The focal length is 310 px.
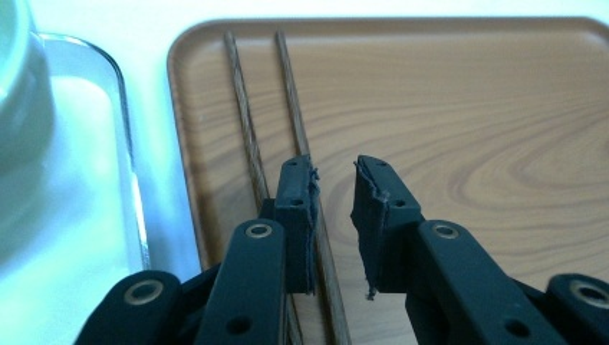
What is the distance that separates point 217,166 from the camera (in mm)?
137

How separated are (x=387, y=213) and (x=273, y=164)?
77mm

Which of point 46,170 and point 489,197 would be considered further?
point 489,197

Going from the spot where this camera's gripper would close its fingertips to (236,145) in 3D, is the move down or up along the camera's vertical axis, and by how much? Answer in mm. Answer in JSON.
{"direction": "up", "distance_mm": 19}

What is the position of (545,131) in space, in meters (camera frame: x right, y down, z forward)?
(0.157, -0.026, 0.200)

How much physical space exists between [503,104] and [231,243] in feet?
0.686

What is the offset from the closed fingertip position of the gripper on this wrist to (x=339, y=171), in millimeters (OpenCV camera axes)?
(7, -7, 37)

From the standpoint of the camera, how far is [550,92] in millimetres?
222

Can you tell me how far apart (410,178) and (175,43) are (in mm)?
134

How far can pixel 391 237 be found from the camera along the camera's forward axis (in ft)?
0.250

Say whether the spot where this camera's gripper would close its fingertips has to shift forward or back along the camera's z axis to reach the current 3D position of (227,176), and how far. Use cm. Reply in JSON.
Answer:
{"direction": "forward", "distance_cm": 2.4}

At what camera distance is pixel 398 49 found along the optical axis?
8.05 inches

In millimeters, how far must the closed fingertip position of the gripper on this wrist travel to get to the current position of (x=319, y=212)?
26

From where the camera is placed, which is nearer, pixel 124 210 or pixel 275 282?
pixel 275 282

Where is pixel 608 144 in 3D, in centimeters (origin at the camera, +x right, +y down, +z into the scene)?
(20.6, -1.9, 20.9)

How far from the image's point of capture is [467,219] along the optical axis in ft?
0.503

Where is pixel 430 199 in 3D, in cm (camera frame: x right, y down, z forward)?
(6.3, 1.3, 15.4)

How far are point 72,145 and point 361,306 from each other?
0.136 meters

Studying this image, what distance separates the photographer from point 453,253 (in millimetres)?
64

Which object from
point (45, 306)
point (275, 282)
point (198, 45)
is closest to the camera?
point (275, 282)

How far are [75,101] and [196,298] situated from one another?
12.5cm

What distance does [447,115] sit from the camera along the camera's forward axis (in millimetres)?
185

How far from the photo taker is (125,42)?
0.162 m

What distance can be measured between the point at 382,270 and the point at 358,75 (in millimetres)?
135

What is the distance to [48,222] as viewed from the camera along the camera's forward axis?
0.114m

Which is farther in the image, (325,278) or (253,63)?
(253,63)

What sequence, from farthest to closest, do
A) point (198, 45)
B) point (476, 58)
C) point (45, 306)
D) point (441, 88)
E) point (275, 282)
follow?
point (476, 58) → point (441, 88) → point (198, 45) → point (45, 306) → point (275, 282)
